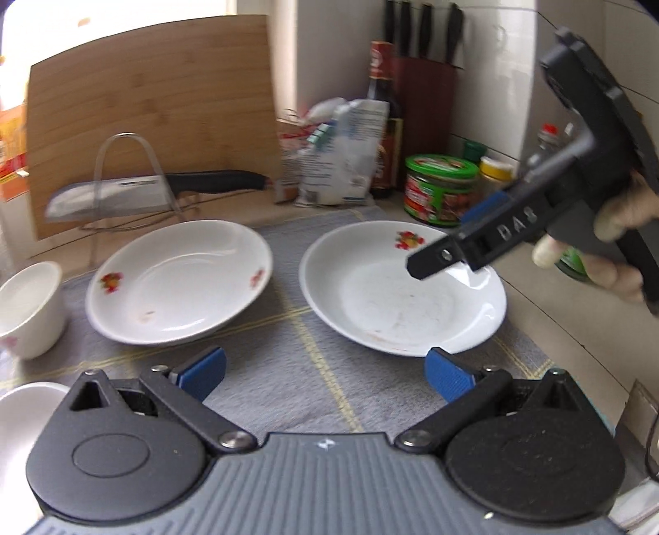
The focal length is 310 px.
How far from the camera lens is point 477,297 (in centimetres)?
25.8

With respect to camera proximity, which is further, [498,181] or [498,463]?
[498,181]

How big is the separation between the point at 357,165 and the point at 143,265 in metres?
0.30

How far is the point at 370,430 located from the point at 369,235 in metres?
0.20

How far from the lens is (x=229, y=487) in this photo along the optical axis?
4.5 centimetres

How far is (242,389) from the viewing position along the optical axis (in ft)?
0.66

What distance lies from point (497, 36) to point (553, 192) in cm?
40.4

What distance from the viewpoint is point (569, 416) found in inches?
2.13

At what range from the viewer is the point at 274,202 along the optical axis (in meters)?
0.44

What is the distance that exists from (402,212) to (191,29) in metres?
0.39

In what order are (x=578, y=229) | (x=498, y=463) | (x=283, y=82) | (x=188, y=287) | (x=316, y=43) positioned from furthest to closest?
1. (x=283, y=82)
2. (x=316, y=43)
3. (x=188, y=287)
4. (x=578, y=229)
5. (x=498, y=463)

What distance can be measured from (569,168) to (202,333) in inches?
9.54

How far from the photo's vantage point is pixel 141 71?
26.4 centimetres

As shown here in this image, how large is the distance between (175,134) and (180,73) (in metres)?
0.08

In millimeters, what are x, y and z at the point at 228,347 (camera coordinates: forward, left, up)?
(228, 78, -57)

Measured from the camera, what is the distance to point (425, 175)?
0.37m

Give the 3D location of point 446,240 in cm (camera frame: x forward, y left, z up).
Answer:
(16.7, -6.7, 2.0)

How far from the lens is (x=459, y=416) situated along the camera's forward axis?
0.07 meters

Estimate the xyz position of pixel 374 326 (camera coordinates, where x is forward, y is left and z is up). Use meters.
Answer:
(0.251, -0.037, -0.043)

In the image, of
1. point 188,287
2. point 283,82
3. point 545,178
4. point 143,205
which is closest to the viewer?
point 545,178

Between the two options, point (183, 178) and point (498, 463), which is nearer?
point (498, 463)

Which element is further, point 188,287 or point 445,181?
point 445,181

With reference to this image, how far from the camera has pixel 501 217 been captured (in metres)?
0.13
